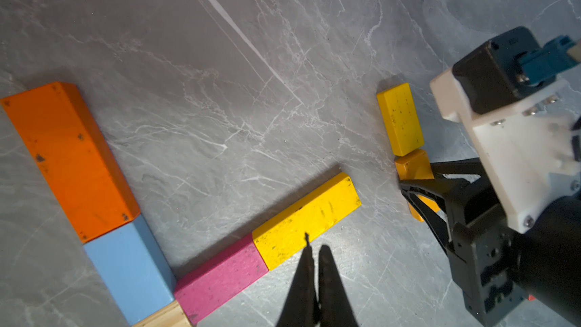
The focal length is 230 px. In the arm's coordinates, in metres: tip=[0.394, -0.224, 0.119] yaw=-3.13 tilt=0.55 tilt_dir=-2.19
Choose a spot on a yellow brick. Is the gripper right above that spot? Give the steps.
Yellow brick: at (315, 213)
Where the gripper would land: (277, 190)
Offset right in the picture ≈ 0.029 m
Offset up in the picture ≈ -0.018 m
Picture right, in the arm's axes = (cos(yaw), sin(yaw)) = (cos(-3.13), sin(-3.13)) = (-1.000, -0.012)
Picture up, in the arm's axes = (-sin(yaw), cos(yaw)) = (0.012, -1.000)
Move = offset right × picture right + offset up × picture up = 0.029 × (-1.000, -0.012) + (-0.018) × (0.012, -1.000) = (-0.029, 0.018) m
New position = tip + move = (0.394, -0.224) + (-0.029, 0.018) = (0.365, -0.206) m
Distance to move = √((-0.029)² + 0.018²) = 0.034 m
Lined up (within 0.02 m)? 0.034 ≥ 0.02, so no
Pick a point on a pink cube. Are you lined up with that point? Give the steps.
Pink cube: at (204, 290)
Where the gripper would land: (277, 190)
Offset right in the picture ≈ -0.056 m
Offset up in the picture ≈ -0.061 m
Picture right, in the arm's axes = (cos(yaw), sin(yaw)) = (cos(-3.13), sin(-3.13)) = (-1.000, -0.012)
Picture up, in the arm's axes = (-sin(yaw), cos(yaw)) = (0.012, -1.000)
Move = offset right × picture right + offset up × picture up = -0.056 × (-1.000, -0.012) + (-0.061) × (0.012, -1.000) = (0.055, 0.062) m
New position = tip + move = (0.394, -0.224) + (0.055, 0.062) = (0.449, -0.162) m
Distance to move = √(0.055² + 0.062²) = 0.083 m
Lined up (within 0.02 m)? 0.083 ≥ 0.02, so no
